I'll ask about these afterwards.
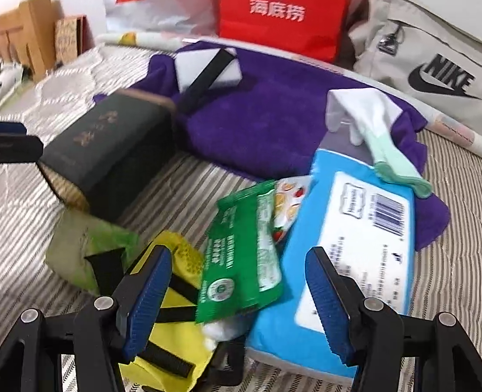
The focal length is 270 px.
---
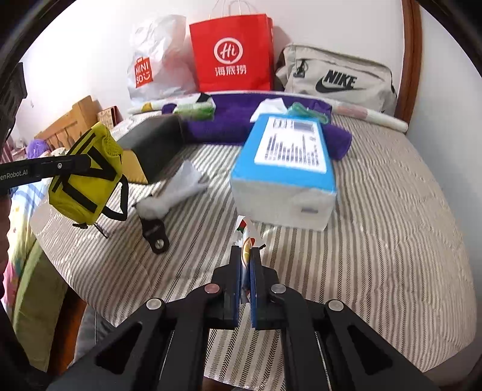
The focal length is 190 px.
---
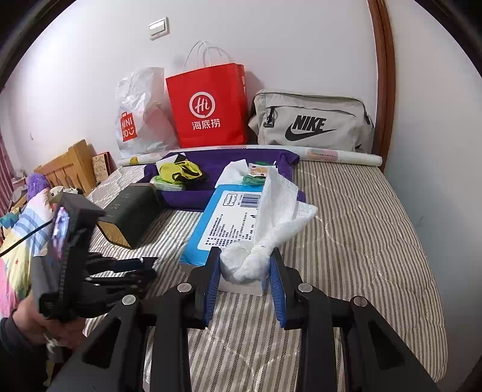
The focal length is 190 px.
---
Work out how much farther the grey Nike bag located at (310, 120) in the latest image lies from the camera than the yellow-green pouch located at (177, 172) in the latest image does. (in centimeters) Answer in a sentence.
The depth of the grey Nike bag located at (310, 120) in the latest image exceeds that of the yellow-green pouch located at (177, 172) in the latest image by 9.7 centimeters.
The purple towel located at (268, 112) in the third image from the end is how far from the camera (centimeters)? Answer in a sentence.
The depth of the purple towel located at (268, 112) in the third image from the end is 32.1 centimeters.
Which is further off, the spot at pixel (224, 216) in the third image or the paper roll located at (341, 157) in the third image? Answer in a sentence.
Depth comparison of the spot at pixel (224, 216) in the third image and the paper roll located at (341, 157) in the third image: the farther is the paper roll located at (341, 157) in the third image.
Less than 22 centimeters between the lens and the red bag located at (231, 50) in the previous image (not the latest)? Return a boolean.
False
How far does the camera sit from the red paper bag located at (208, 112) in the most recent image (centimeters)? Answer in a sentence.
From where the picture was taken, the red paper bag located at (208, 112) in the most recent image is about 50.6 centimeters away.
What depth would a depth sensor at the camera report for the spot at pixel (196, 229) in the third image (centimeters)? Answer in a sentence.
From the lens, the spot at pixel (196, 229) in the third image is about 22.4 centimeters away.
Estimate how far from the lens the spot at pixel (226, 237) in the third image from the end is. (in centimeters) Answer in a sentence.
The spot at pixel (226, 237) in the third image from the end appears at a camera distance of 18.8 centimeters.
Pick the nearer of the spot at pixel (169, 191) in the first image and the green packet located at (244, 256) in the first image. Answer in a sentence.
Checking the spot at pixel (169, 191) in the first image against the green packet located at (244, 256) in the first image, the one with less depth is the green packet located at (244, 256) in the first image.
